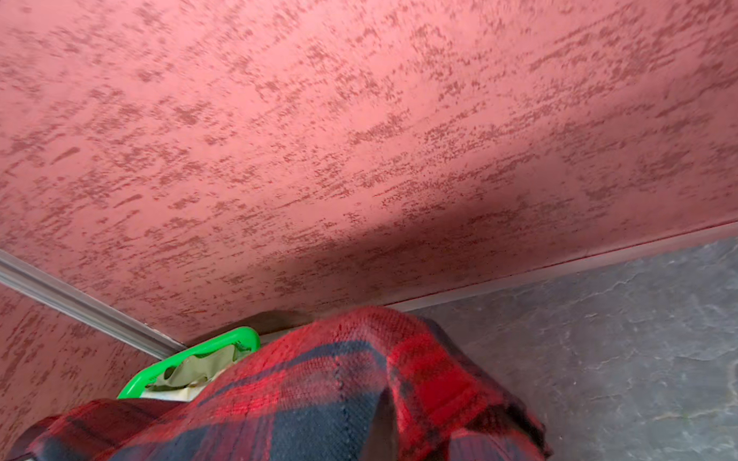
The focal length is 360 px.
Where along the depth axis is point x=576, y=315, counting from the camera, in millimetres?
484 millimetres

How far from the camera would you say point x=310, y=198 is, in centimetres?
49.9 centimetres

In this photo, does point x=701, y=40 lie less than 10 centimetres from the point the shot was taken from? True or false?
False

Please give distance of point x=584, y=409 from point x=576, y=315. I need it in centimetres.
11.2 centimetres

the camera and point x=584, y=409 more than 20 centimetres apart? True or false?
True

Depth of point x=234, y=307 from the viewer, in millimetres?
760 millimetres

